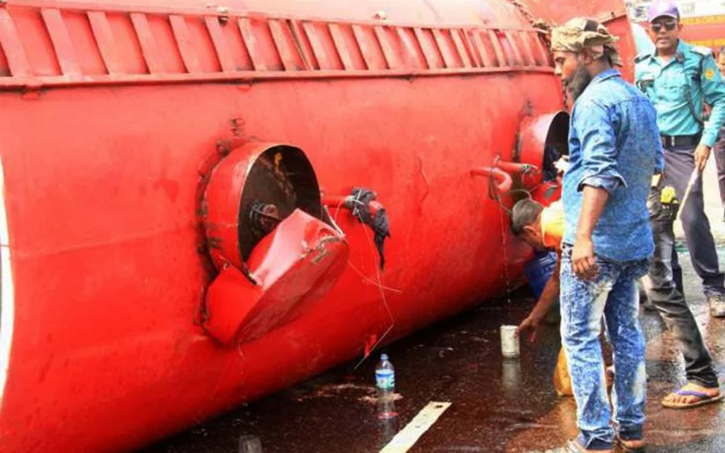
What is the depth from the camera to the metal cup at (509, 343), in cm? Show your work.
Edges: (508, 324), (511, 358)
True size parallel to the image plane ≈ 19.0 cm
Size in the image = √((511 - 508)² + (358 - 324)²) = 34 px
Focal length ≈ 990 px
Distance from the camera = focal length · true size / size in the image = 990 · 19.0 / 34 = 553.2 cm
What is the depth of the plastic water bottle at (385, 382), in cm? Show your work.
Edges: (384, 352), (385, 419)
True size parallel to the image plane ≈ 33.2 cm
Size in the image = √((385 - 384)² + (419 - 352)²) = 67 px
Distance from the camera = focal length · true size / size in the image = 990 · 33.2 / 67 = 490.6 cm
